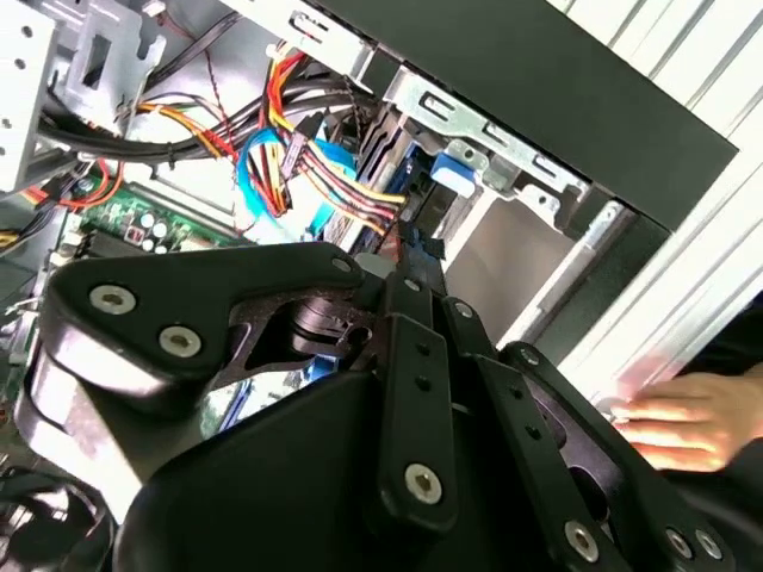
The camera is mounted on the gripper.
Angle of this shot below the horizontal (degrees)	63
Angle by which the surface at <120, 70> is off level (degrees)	2
